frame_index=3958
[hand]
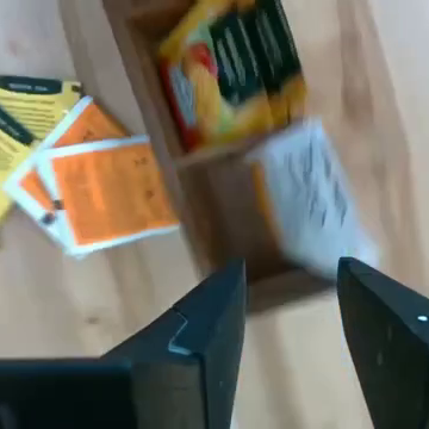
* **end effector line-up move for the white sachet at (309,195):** Right: 1.1 centimeters, up: 0.2 centimeters
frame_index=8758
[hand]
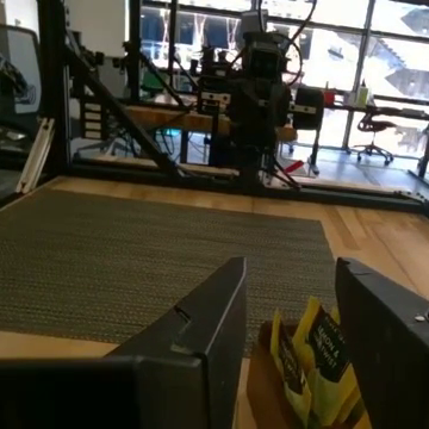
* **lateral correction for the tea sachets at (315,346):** Right: 2.5 centimeters
